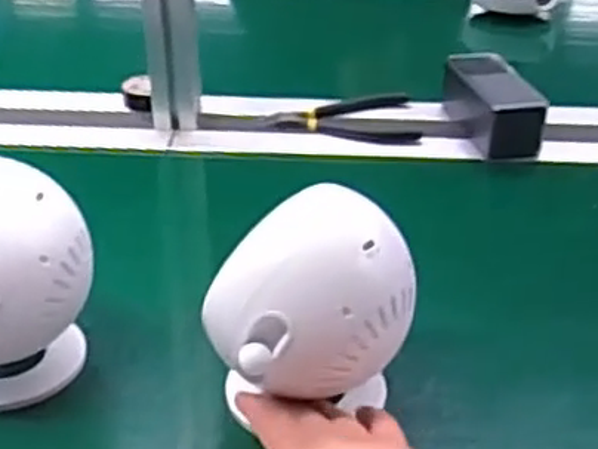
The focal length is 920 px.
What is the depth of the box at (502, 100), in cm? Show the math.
Opposite edges: (494, 53), (494, 160)
True size across the line of sight ≈ 9.8 cm
Size in pixels = 160 - 53 = 107 px
Distance from the camera = focal length * true size / size in pixels = 920 * 9.8 / 107 = 84.3 cm
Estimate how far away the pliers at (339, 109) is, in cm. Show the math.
Opposite edges: (265, 119), (421, 136)
True size across the line of sight ≈ 14.9 cm
Size in pixels = sqrt((421 - 265)^2 + (136 - 119)^2) = 157 px
Distance from the camera = focal length * true size / size in pixels = 920 * 14.9 / 157 = 87.3 cm
